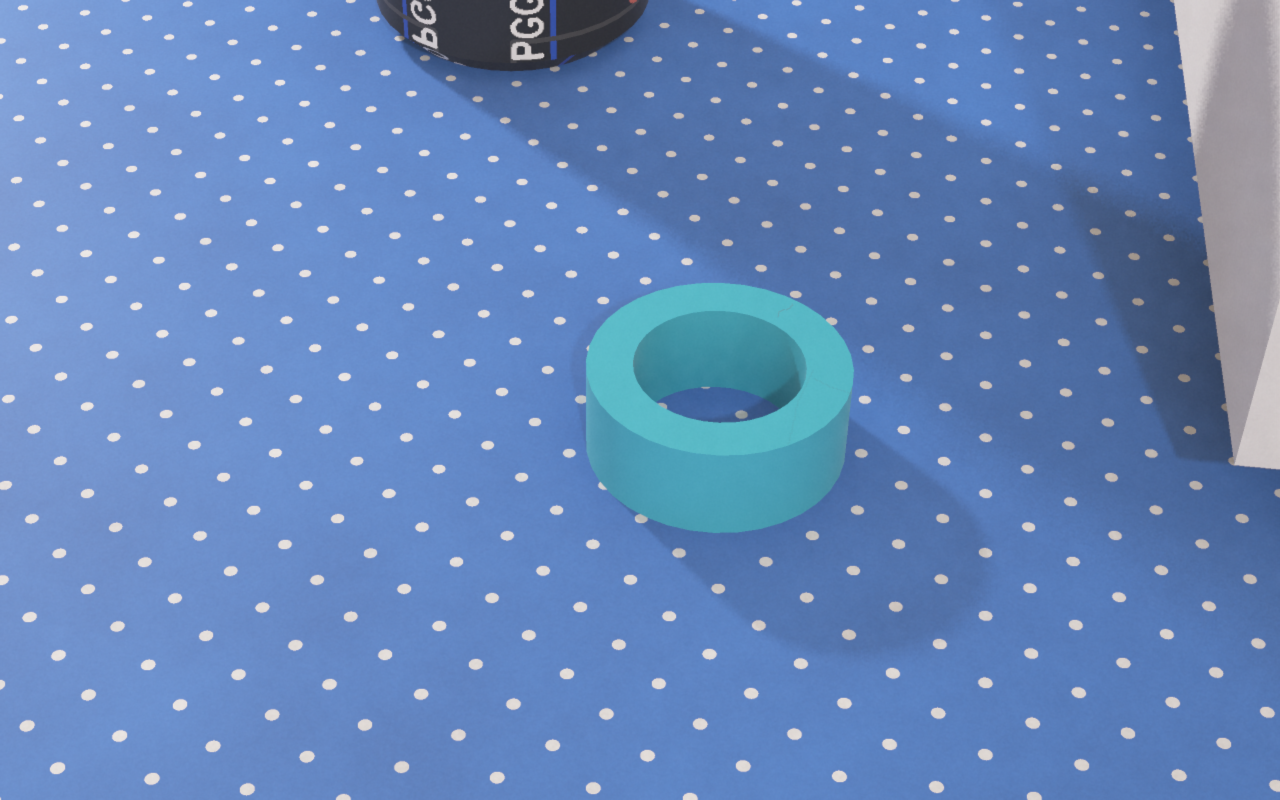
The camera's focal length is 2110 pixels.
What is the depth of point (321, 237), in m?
0.448
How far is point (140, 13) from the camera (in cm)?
51.5
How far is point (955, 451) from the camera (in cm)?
40.0
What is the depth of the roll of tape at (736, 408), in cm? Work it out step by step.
Real size ≈ 4.8 cm
Endpoints: (586, 408), (849, 408)
Size in pixels = 849 - 586 = 263 px
Distance from the camera = focal length * real size / size in pixels = 2110 * 4.8 / 263 = 38.5 cm
